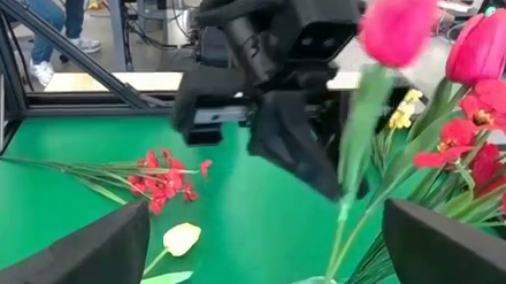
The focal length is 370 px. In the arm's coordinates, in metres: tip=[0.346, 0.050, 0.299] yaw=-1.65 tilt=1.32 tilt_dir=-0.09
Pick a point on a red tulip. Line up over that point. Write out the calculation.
Red tulip: at (476, 58)
Going straight down, the gripper lands: below the image
Gap right in the image: about 0.140 m
Gap up in the image: about 0.136 m
Image right, in the arm's axes = (cos(yaw), sin(yaw)) = (cos(-1.65), sin(-1.65)) = (-0.079, -0.997)
Image up, in the arm's axes = (-sin(yaw), cos(yaw)) = (0.997, -0.079)
Move = gap right * image right + gap up * image up = 0.140 * (-0.079, -0.997) + 0.136 * (0.997, -0.079) = (0.125, -0.150) m
Goal = tip + move = (0.346, 0.050) + (0.125, -0.150) = (0.471, -0.100) m
Distance to move = sqrt(0.125^2 + (-0.150)^2) = 0.195 m
Lined up to begin with (within 0.02 m)? 0.195 >= 0.02, so no
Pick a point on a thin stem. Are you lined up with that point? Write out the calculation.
Thin stem: at (160, 256)
Going straight down, the gripper lands: below the image
Gap right in the image: about -0.084 m
Gap up in the image: about 0.224 m
Image right, in the arm's axes = (cos(yaw), sin(yaw)) = (cos(-1.65), sin(-1.65)) = (-0.079, -0.997)
Image up, in the arm's axes = (-sin(yaw), cos(yaw)) = (0.997, -0.079)
Move = gap right * image right + gap up * image up = -0.084 * (-0.079, -0.997) + 0.224 * (0.997, -0.079) = (0.230, 0.066) m
Goal = tip + move = (0.346, 0.050) + (0.230, 0.066) = (0.576, 0.116) m
Distance to move = sqrt(0.230^2 + 0.066^2) = 0.239 m
Lined up (within 0.02 m)? 0.239 >= 0.02, so no
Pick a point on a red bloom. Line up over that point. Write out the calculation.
Red bloom: at (459, 130)
Going straight down, the gripper lands: below the image
Gap right in the image: about 0.108 m
Gap up in the image: about 0.082 m
Image right, in the arm's axes = (cos(yaw), sin(yaw)) = (cos(-1.65), sin(-1.65)) = (-0.079, -0.997)
Image up, in the arm's axes = (-sin(yaw), cos(yaw)) = (0.997, -0.079)
Move = gap right * image right + gap up * image up = 0.108 * (-0.079, -0.997) + 0.082 * (0.997, -0.079) = (0.073, -0.114) m
Goal = tip + move = (0.346, 0.050) + (0.073, -0.114) = (0.419, -0.064) m
Distance to move = sqrt(0.073^2 + (-0.114)^2) = 0.135 m
Lined up to begin with (within 0.02 m)? 0.135 >= 0.02, so no
